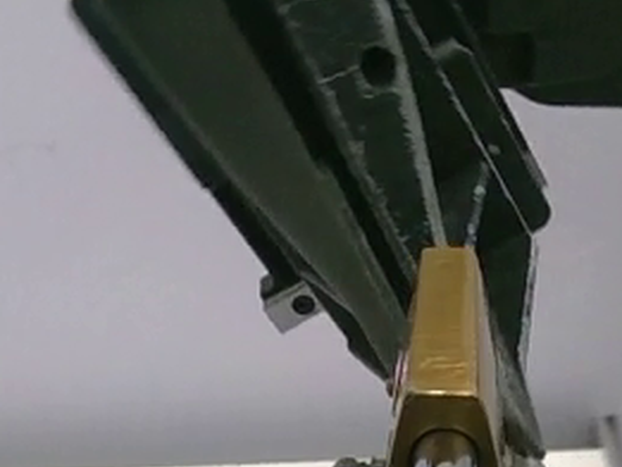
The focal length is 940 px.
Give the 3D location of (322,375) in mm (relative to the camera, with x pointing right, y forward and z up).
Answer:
(11, 852, -130)

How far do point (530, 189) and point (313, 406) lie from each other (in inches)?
26.30

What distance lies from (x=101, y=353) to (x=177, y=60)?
0.701m

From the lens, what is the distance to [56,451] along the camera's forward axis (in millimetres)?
915

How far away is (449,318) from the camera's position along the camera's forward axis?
0.397ft

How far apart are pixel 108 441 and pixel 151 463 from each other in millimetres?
45

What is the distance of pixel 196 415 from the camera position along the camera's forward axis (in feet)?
2.896

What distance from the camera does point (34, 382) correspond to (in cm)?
88.2

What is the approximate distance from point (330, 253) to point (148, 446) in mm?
764

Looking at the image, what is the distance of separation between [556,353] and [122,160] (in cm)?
40.2

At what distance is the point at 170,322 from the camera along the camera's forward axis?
84.3 cm

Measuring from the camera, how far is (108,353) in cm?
86.2

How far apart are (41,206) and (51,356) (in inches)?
5.76

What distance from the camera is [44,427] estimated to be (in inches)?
35.62

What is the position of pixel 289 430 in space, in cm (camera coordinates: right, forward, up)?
(-2.0, 88.1, -18.6)

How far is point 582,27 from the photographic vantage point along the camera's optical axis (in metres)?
0.284

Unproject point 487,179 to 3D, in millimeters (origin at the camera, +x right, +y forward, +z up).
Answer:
(41, 217, 12)

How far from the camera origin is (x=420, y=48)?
0.674 ft
